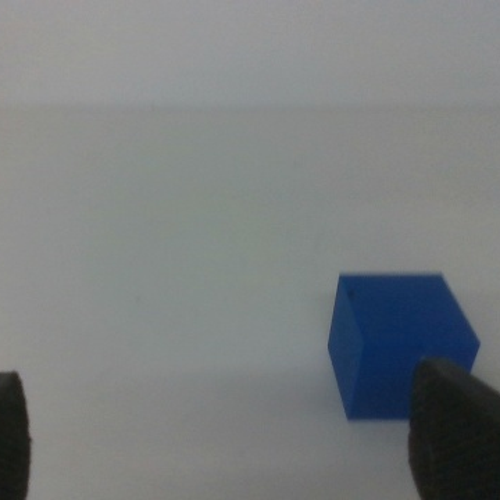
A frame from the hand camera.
> Can you tell me the distance from the gripper's fingers to the blue cube? Roughly is fine. Use a full sentence.
Measured from the fingertips, the blue cube is 18 centimetres away.
